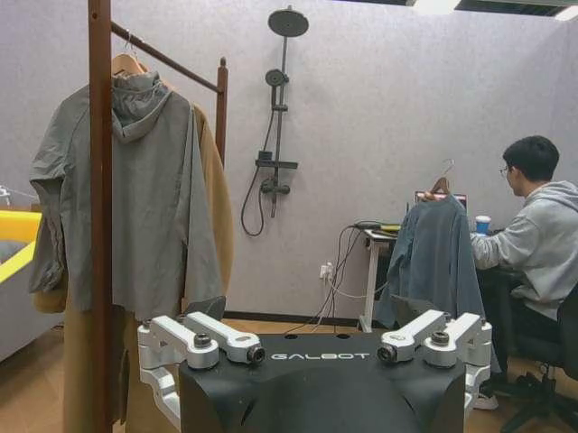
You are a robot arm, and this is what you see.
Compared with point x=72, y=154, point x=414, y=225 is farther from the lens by 0.60 meters.
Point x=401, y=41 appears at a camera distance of 2.34 meters.
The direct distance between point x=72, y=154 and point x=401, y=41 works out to 2.15 meters.
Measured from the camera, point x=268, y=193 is 2.46 meters away.
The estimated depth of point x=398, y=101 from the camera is 2.39 meters.
